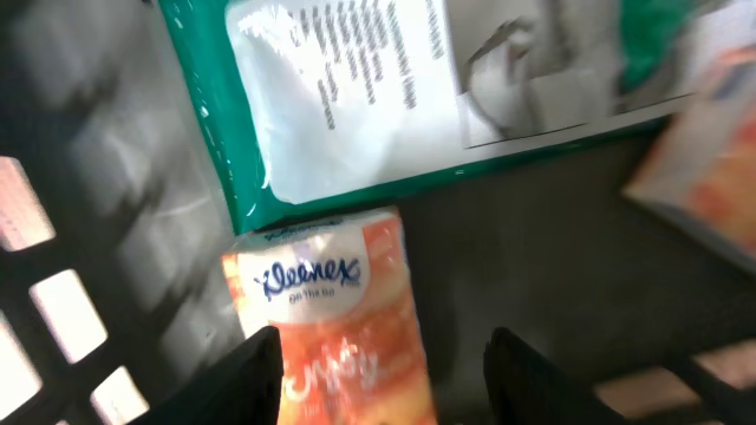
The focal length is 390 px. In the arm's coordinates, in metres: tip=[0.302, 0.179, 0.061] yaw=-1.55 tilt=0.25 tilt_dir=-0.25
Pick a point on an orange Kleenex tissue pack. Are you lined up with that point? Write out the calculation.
Orange Kleenex tissue pack: at (325, 308)
Spot straight below the gripper: (374, 320)
Gap right in the picture ≈ -0.014 m
Gap up in the picture ≈ 0.004 m
Picture right, in the arm's axes = (cos(yaw), sin(yaw)) = (cos(-1.55), sin(-1.55)) = (0.021, -1.000)
Picture up, in the arm's axes = (-sin(yaw), cos(yaw)) = (1.000, 0.021)
Move = gap right × picture right + gap up × picture up = -0.014 × (0.021, -1.000) + 0.004 × (1.000, 0.021) = (0.004, 0.014) m
Target = tip + move = (0.302, 0.179) + (0.004, 0.014) = (0.306, 0.193) m
Length of the move = √(0.004² + 0.014²) = 0.015 m
Lined up (within 0.02 m)? 0.015 < 0.02, so yes
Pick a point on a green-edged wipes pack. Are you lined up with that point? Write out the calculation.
Green-edged wipes pack: at (390, 95)
Spot straight below the gripper: (374, 320)
Gap right in the picture ≈ 0.004 m
Gap up in the picture ≈ 0.063 m
Picture right, in the arm's axes = (cos(yaw), sin(yaw)) = (cos(-1.55), sin(-1.55)) = (0.021, -1.000)
Picture up, in the arm's axes = (-sin(yaw), cos(yaw)) = (1.000, 0.021)
Move = gap right × picture right + gap up × picture up = 0.004 × (0.021, -1.000) + 0.063 × (1.000, 0.021) = (0.063, -0.003) m
Target = tip + move = (0.302, 0.179) + (0.063, -0.003) = (0.365, 0.176) m
Length of the move = √(0.063² + (-0.003)²) = 0.063 m
Lined up (within 0.02 m)? 0.063 ≥ 0.02, so no
